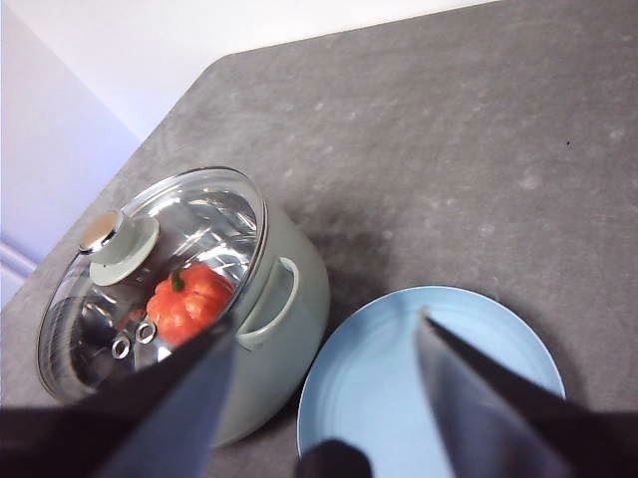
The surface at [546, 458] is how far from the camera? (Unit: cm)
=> around 7.0 centimeters
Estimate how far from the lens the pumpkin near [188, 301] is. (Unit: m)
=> around 0.401 meters
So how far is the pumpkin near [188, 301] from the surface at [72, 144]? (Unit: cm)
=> around 115.1 centimeters
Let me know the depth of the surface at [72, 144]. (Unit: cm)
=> around 131.4 centimeters
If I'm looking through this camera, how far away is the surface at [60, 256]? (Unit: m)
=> around 0.802 meters
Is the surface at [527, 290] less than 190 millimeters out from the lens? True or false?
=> false
